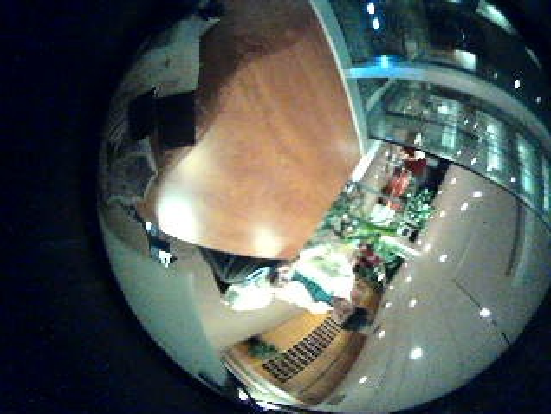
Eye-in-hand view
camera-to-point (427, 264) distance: 87.8 in
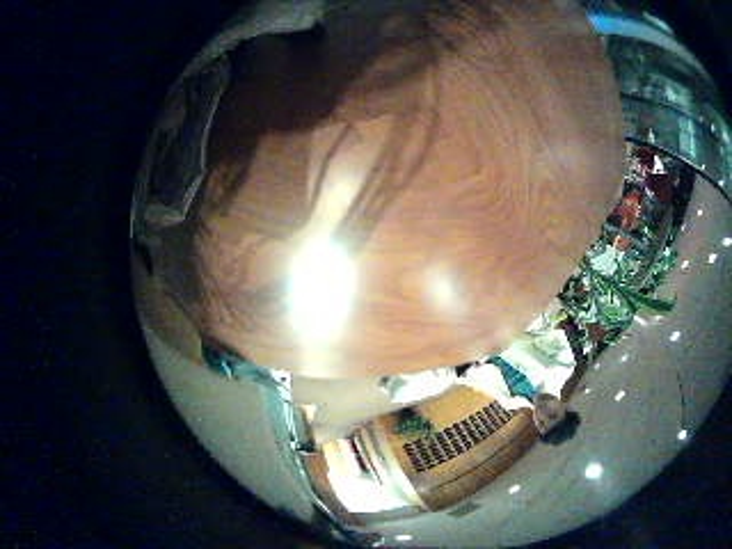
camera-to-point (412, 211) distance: 3.9 in
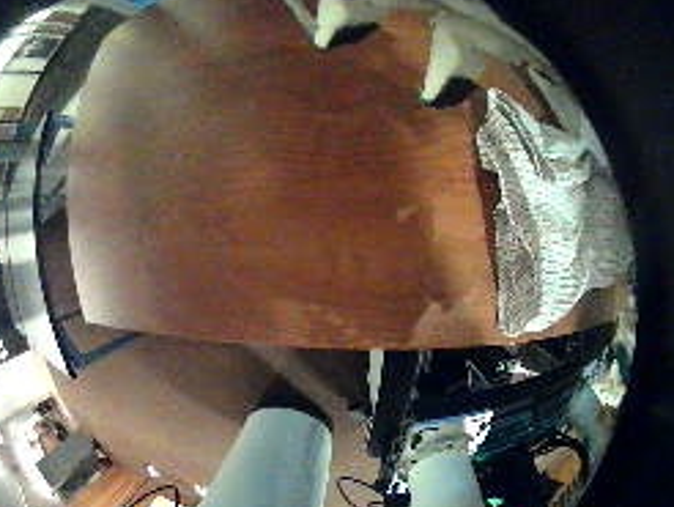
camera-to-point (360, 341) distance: 5.8 in
